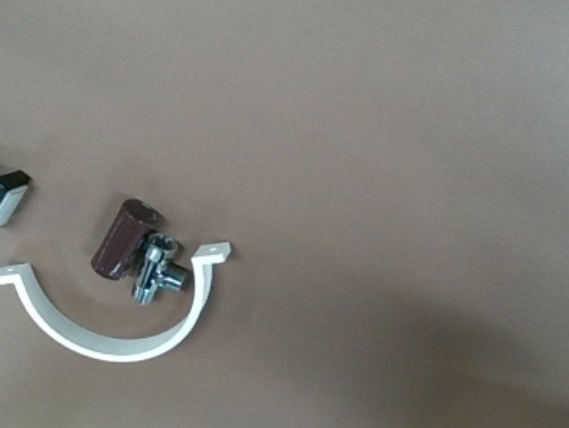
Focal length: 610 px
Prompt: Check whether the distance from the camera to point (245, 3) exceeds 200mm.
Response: Yes

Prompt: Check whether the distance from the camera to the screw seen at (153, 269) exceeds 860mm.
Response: No

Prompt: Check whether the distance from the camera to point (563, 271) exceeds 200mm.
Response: Yes

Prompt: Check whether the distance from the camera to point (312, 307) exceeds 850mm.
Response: No

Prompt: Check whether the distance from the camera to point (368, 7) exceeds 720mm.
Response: No

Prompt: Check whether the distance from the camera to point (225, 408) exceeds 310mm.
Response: Yes

